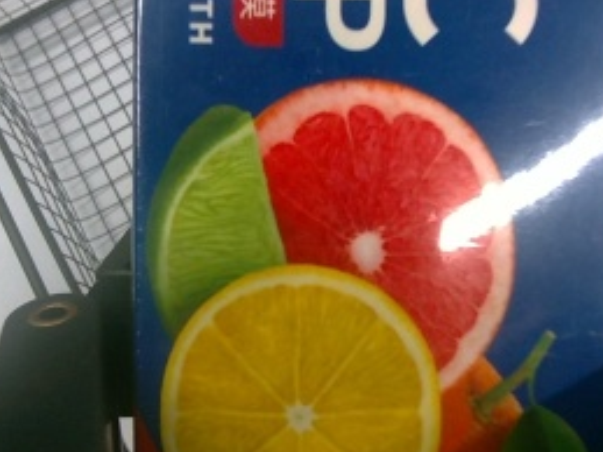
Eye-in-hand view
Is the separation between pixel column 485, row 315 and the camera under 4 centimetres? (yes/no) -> No.
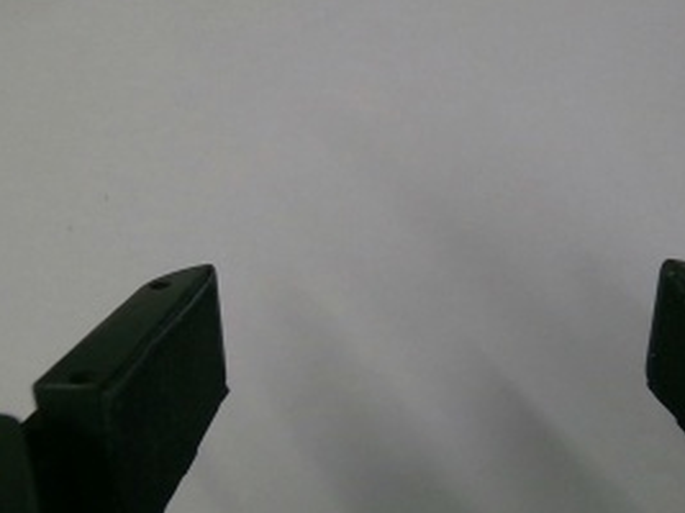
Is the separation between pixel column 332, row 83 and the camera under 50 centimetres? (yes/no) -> Yes.
